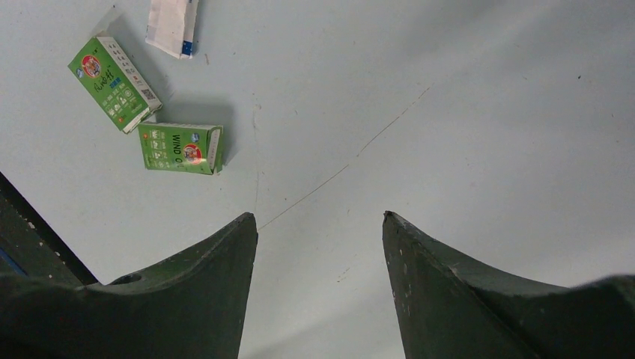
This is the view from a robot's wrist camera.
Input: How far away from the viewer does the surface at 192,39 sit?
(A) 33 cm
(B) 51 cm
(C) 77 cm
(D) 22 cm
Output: D
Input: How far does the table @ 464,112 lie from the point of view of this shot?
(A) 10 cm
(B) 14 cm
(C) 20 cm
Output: C
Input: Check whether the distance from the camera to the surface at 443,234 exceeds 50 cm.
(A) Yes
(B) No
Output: B
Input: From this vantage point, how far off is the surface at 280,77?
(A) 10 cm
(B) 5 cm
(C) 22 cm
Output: C
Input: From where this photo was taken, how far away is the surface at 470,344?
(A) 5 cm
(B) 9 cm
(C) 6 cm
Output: C
